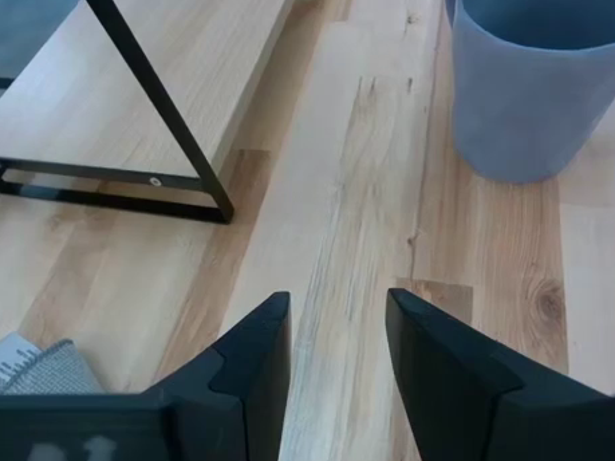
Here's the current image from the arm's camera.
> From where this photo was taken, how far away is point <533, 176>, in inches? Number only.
10
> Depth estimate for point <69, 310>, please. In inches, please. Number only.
10
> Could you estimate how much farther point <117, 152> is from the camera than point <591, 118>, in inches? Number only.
2
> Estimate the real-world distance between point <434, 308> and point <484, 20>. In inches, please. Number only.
8
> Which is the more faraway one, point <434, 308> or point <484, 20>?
point <484, 20>
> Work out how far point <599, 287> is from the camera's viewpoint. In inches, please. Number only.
9
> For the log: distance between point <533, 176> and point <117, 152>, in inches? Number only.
10
